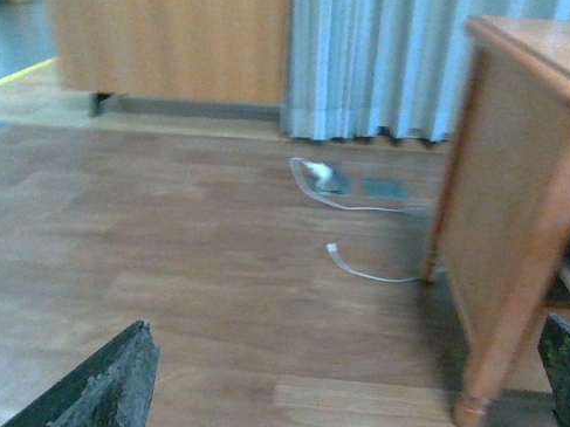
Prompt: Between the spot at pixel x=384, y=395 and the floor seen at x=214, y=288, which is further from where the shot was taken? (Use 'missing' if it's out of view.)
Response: floor seen at x=214, y=288

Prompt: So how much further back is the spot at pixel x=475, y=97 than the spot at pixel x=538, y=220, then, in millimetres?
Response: 269

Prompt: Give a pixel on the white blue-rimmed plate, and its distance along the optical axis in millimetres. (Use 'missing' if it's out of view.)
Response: missing

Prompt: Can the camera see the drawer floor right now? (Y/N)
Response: N

